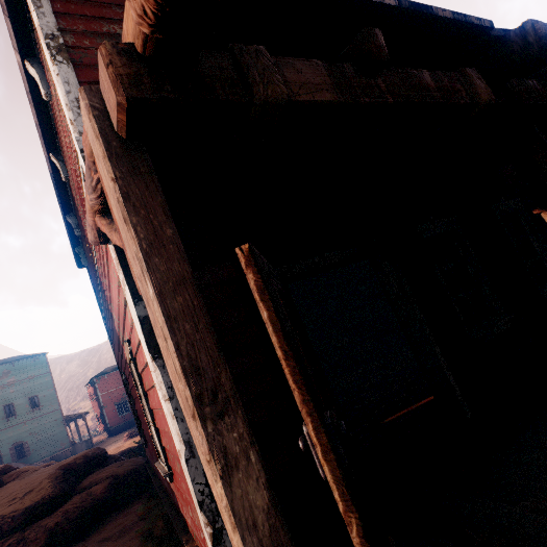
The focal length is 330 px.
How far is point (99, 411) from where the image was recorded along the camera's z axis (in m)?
40.2

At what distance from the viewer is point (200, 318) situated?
1019mm

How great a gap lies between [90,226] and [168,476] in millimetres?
2898

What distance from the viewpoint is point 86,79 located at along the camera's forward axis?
3302 millimetres

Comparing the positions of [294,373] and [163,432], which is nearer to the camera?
[294,373]

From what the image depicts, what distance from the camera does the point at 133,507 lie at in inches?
354

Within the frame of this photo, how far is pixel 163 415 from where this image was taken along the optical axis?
308 centimetres

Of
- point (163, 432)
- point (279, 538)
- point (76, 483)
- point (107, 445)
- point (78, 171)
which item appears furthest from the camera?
point (107, 445)

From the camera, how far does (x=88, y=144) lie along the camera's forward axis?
1320 millimetres

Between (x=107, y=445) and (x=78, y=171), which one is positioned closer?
(x=78, y=171)

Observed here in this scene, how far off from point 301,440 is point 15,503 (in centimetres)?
1114

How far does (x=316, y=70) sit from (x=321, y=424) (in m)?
1.57

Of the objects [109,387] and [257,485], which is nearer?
[257,485]

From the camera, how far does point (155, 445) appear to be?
4.51 m

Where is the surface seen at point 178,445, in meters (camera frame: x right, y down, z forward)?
(-0.72, 1.31, 2.50)

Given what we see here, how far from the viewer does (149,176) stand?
112 cm

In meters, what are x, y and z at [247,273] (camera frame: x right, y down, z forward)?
(-0.14, 0.00, 1.78)

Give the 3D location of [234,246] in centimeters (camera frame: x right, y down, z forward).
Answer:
(-38, -26, 330)

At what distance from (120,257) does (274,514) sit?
2.41 m

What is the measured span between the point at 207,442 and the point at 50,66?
3925 millimetres

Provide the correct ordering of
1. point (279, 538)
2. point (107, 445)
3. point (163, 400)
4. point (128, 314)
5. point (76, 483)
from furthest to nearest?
point (107, 445) > point (76, 483) > point (128, 314) > point (163, 400) > point (279, 538)

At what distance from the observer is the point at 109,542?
7281 mm

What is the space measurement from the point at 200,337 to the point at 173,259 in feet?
0.84
